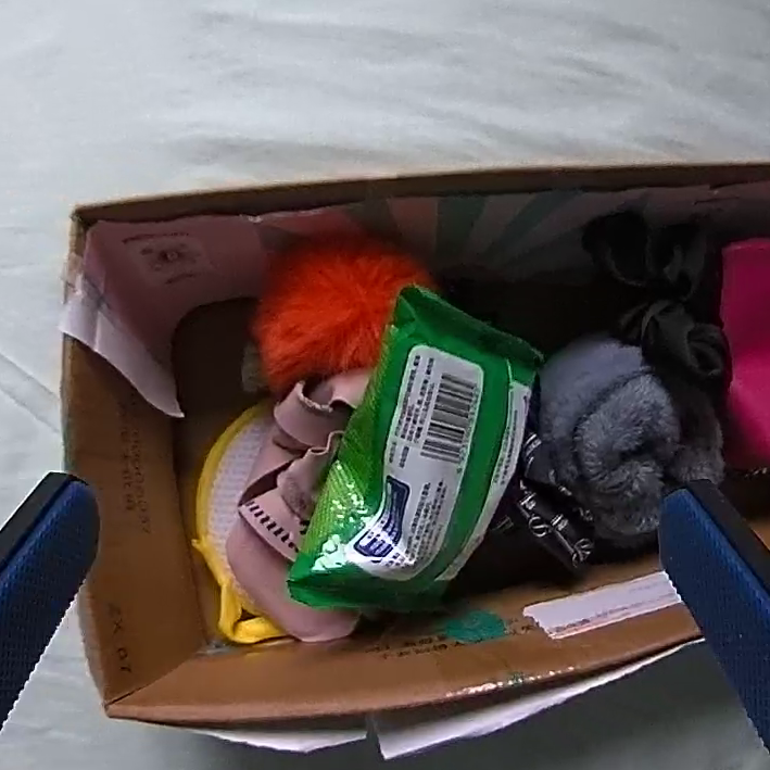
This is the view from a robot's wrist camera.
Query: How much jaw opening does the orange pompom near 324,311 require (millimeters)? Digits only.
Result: 67
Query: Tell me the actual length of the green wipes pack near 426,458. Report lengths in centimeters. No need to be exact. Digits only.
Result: 11
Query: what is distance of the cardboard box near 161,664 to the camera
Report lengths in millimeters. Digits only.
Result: 204
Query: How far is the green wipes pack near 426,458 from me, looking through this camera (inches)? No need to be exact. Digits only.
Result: 8
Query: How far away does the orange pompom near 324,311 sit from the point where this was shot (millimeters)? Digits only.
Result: 229
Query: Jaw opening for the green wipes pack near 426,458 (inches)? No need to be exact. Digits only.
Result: 2
